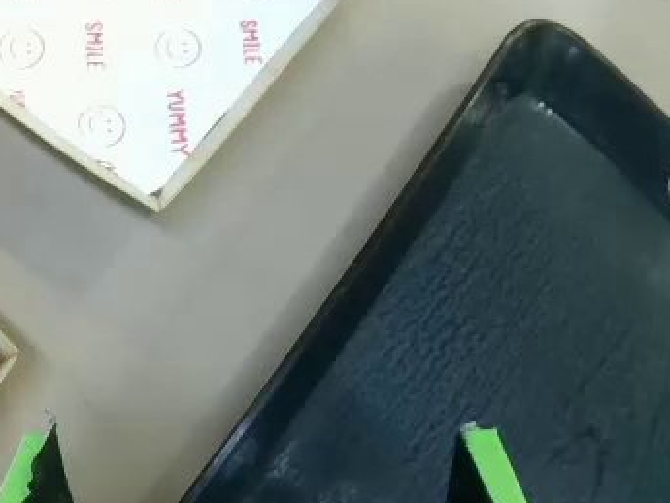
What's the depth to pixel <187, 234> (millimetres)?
around 250 mm
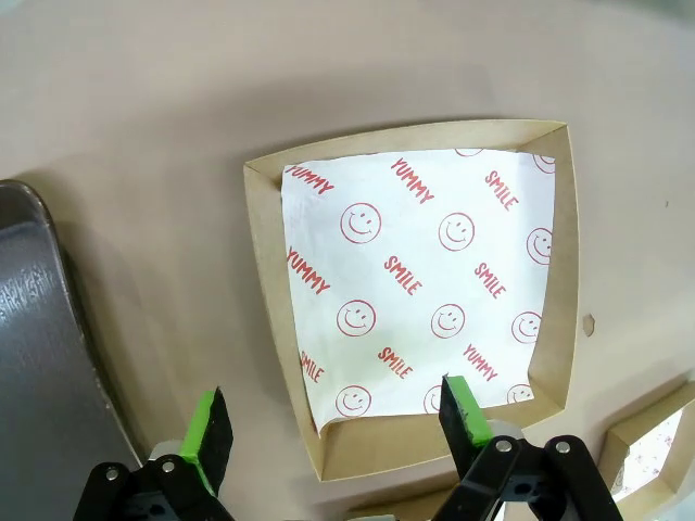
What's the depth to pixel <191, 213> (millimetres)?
around 165 mm
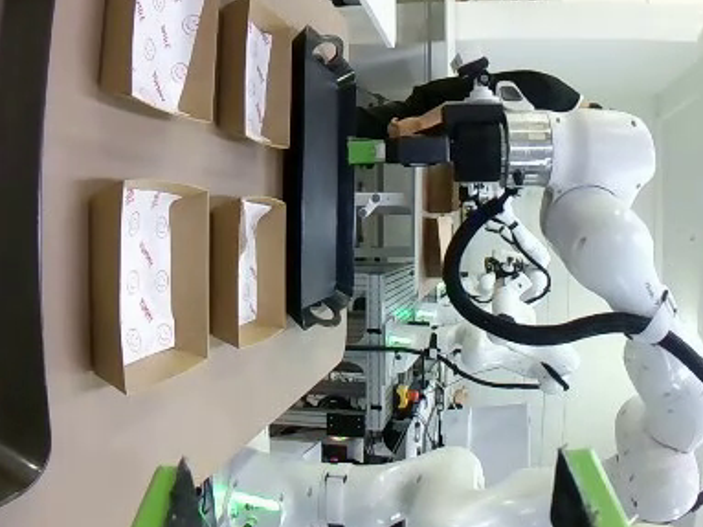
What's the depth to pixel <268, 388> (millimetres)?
around 811 mm
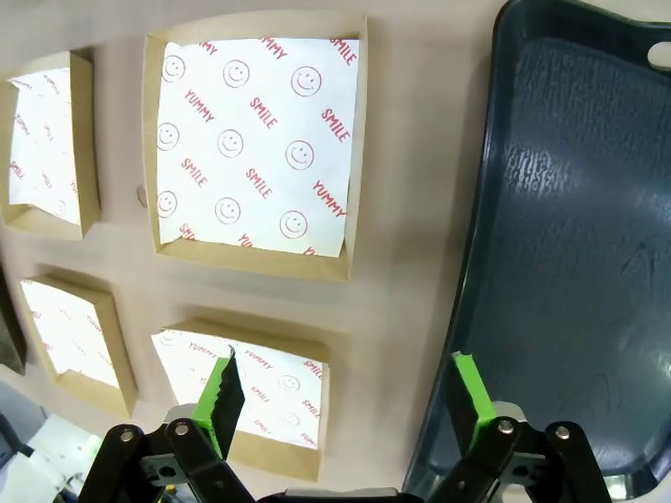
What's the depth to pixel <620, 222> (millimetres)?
around 191 mm
